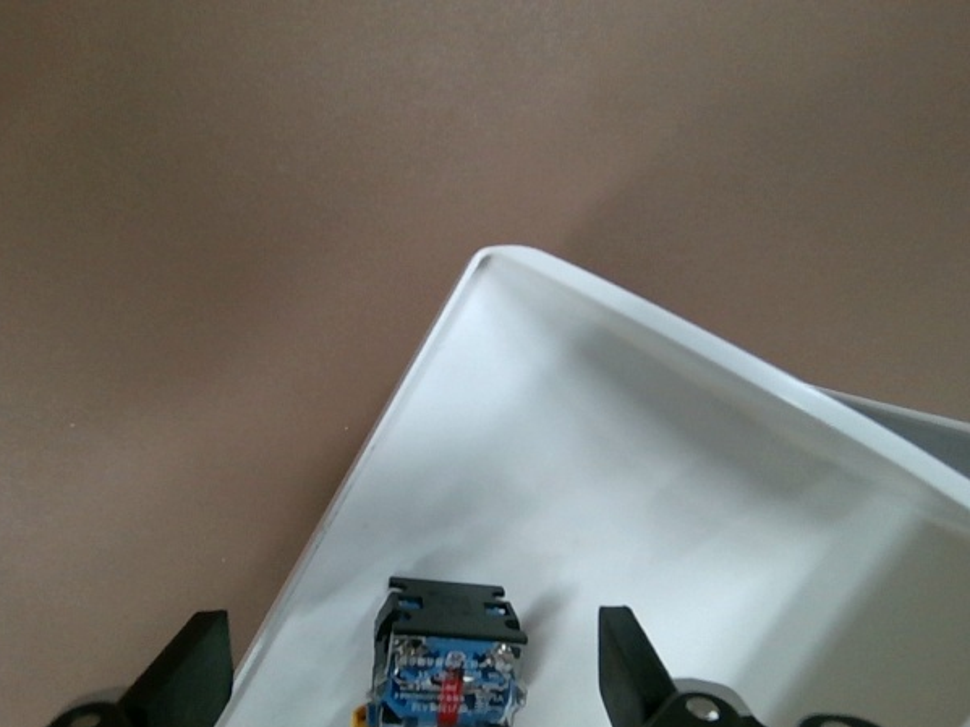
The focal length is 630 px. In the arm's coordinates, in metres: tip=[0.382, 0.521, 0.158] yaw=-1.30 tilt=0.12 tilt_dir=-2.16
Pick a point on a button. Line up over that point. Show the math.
Button: at (447, 682)
Where the gripper would land: (414, 619)
Error right in the picture ≈ 0.007 m
Error up in the picture ≈ -0.005 m
Picture right, in the arm's axes = (cos(yaw), sin(yaw)) = (cos(-1.30), sin(-1.30)) = (0.267, -0.964)
Picture up, in the arm's axes = (-sin(yaw), cos(yaw)) = (0.964, 0.267)
Move = error right × picture right + error up × picture up = 0.007 × (0.267, -0.964) + (-0.005) × (0.964, 0.267) = (-0.003, -0.008) m
Goal = tip + move = (0.382, 0.521) + (-0.003, -0.008) = (0.379, 0.513) m
Length of the move = √((-0.003)² + (-0.008)²) = 0.009 m
Already lined up (within 0.02 m)? 0.009 < 0.02, so yes
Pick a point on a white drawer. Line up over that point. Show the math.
White drawer: at (697, 488)
Where the gripper would land: (414, 619)
Error right in the picture ≈ 0.079 m
Error up in the picture ≈ 0.030 m
Picture right, in the arm's axes = (cos(yaw), sin(yaw)) = (cos(-1.30), sin(-1.30)) = (0.267, -0.964)
Picture up, in the arm's axes = (-sin(yaw), cos(yaw)) = (0.964, 0.267)
Move = error right × picture right + error up × picture up = 0.079 × (0.267, -0.964) + 0.030 × (0.964, 0.267) = (0.050, -0.068) m
Goal = tip + move = (0.382, 0.521) + (0.050, -0.068) = (0.432, 0.453) m
Length of the move = √(0.050² + (-0.068)²) = 0.084 m
Already lined up (within 0.02 m)? 0.084 ≥ 0.02, so no
